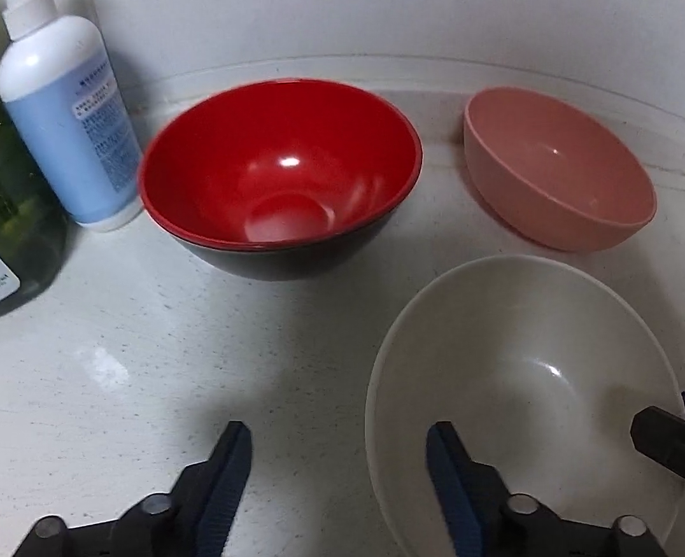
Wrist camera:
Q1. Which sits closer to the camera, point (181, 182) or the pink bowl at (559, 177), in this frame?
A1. Point (181, 182)

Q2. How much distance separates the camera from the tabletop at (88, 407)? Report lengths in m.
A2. 0.151 m

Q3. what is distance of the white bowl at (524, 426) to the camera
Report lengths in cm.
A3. 15.4 cm

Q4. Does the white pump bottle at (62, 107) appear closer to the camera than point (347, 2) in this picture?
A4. Yes

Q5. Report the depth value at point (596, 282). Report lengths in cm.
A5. 13.5 cm

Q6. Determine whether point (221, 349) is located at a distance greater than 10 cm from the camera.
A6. Yes

